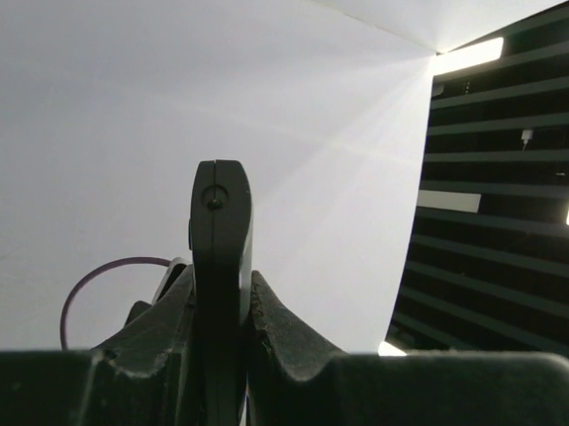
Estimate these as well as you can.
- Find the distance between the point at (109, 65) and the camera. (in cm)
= 65.7
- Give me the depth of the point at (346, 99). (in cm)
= 84.5
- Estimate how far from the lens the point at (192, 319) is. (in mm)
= 103
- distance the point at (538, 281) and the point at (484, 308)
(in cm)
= 27.8
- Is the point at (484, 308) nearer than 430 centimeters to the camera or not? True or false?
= True.
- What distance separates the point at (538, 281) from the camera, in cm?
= 193.1
